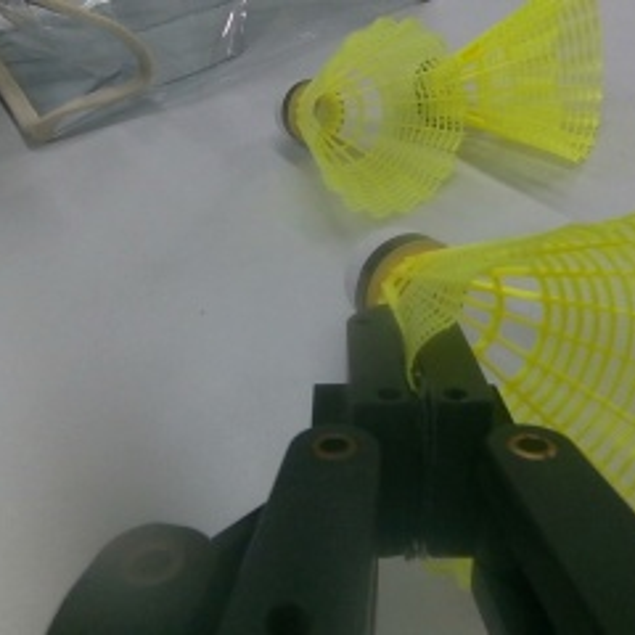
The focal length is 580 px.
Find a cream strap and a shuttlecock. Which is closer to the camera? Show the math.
Cream strap: at (35, 125), depth ≈ 27.9 cm
Shuttlecock: at (382, 112), depth ≈ 23.2 cm
Compare the depths: 23.2 < 27.9
Closer to the camera: shuttlecock
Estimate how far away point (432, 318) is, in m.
0.11
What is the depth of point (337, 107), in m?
0.23
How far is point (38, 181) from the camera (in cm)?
26.3
